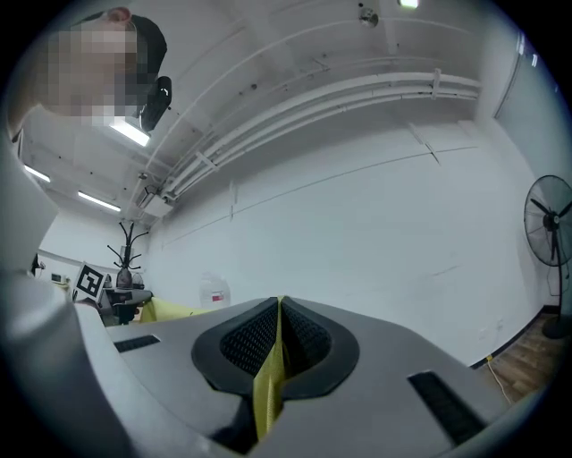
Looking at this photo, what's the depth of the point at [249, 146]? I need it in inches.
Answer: 56.2 in.
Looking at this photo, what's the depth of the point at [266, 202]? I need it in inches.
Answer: 60.2 in.
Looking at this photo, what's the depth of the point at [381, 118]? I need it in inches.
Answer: 47.3 in.
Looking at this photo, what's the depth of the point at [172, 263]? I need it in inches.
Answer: 85.7 in.
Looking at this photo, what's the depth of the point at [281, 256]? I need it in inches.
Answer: 50.0 in.
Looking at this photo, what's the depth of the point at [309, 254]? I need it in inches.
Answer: 45.7 in.
